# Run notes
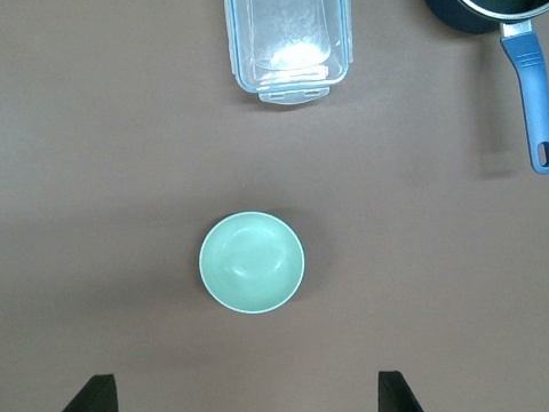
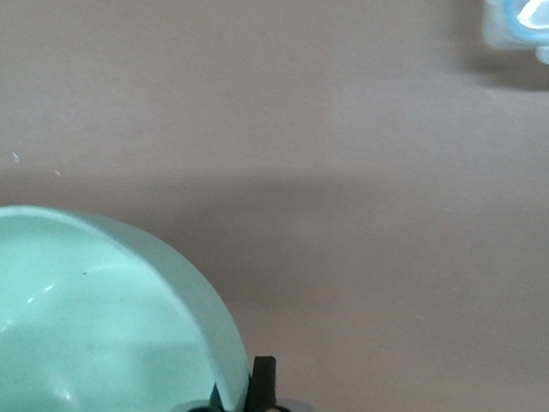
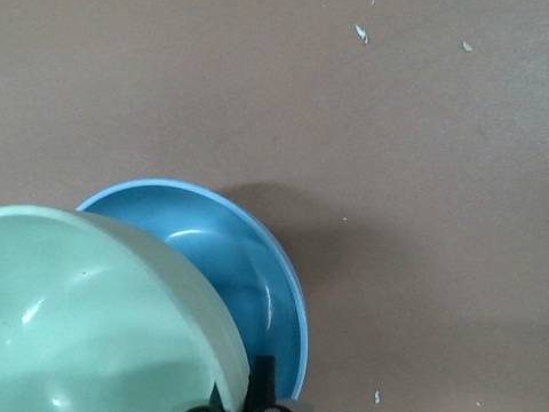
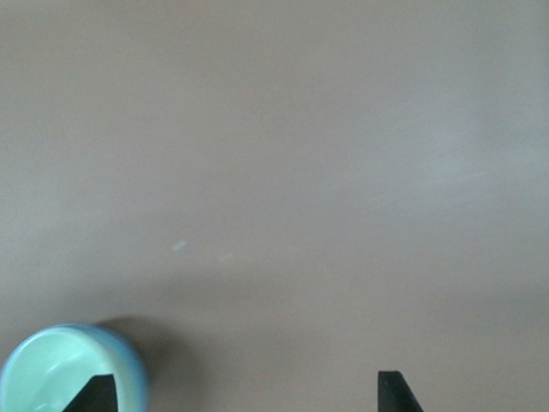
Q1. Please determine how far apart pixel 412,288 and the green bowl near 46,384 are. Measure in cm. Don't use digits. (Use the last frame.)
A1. Thirty-five centimetres

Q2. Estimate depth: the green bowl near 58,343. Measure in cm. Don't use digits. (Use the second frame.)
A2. Eighteen centimetres

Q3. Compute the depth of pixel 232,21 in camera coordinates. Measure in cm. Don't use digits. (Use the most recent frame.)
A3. Forty-four centimetres

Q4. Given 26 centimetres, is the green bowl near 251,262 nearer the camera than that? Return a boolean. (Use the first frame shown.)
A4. False

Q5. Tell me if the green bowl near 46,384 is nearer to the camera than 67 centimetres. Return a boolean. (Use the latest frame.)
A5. True

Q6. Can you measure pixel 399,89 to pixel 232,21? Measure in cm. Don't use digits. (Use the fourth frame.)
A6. Eighteen centimetres

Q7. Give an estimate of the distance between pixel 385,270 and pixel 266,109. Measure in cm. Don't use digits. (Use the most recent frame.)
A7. Nineteen centimetres

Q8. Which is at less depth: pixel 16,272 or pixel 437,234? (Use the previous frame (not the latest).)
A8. Pixel 16,272

